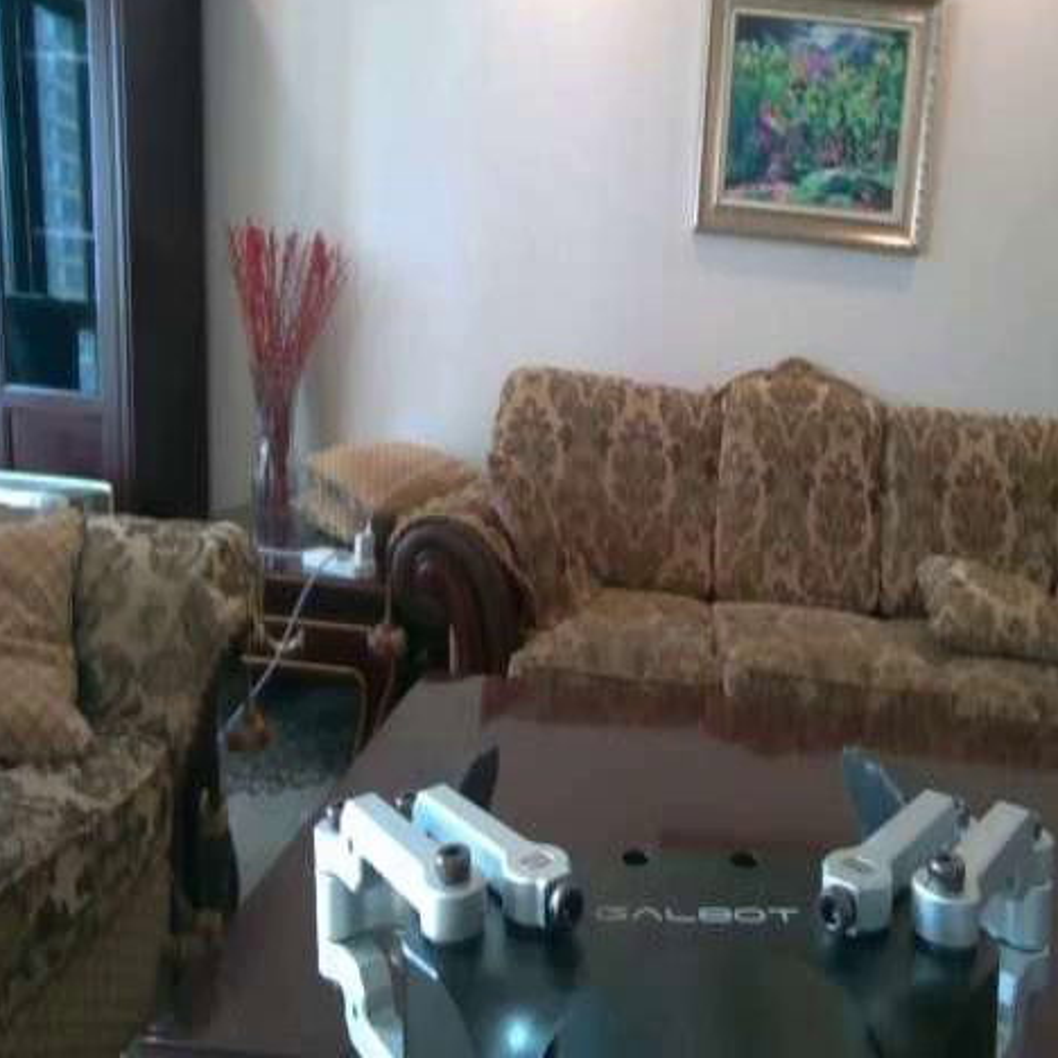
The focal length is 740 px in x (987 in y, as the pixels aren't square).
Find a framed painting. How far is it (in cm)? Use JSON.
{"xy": [814, 109], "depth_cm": 255.6}
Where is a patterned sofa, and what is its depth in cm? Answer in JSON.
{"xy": [808, 541], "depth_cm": 236.0}
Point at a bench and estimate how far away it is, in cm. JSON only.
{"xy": [808, 799], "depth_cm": 108.3}
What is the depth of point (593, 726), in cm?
125.5
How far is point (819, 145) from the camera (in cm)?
257.0
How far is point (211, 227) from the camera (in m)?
2.717
